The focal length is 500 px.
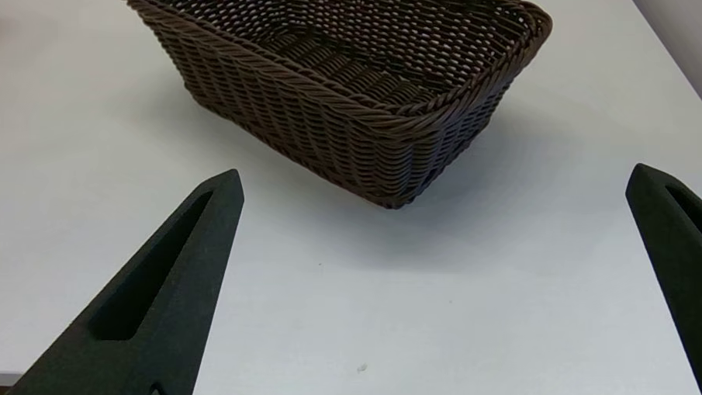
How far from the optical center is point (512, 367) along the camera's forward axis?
0.268 metres

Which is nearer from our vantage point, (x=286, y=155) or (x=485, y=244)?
(x=485, y=244)

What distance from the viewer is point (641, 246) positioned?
32.5 centimetres

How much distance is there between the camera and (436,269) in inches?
12.56

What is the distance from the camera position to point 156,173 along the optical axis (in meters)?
0.394

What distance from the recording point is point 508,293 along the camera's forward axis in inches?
11.93

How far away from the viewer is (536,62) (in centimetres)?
50.2

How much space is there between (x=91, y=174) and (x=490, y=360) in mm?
319

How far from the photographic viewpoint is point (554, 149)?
0.402m

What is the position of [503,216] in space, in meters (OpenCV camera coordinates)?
(0.109, 0.014, 0.349)

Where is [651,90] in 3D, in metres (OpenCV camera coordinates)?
(0.289, -0.103, 0.461)

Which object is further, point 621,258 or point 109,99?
point 109,99

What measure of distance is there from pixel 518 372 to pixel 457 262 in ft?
0.264

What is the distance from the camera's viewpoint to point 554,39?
53.6cm

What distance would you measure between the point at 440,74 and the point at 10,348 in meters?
0.365

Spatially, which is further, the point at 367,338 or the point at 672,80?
the point at 672,80

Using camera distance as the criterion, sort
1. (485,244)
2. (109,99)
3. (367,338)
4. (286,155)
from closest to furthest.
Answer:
(367,338)
(485,244)
(286,155)
(109,99)

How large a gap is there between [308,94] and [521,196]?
0.173 metres

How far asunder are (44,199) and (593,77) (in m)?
0.489

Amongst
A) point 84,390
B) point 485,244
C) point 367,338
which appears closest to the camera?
point 84,390

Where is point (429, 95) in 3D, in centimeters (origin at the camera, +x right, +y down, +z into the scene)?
(7.1, -9.2, 44.6)

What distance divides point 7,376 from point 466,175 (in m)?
0.313

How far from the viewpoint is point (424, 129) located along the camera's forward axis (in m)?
0.282
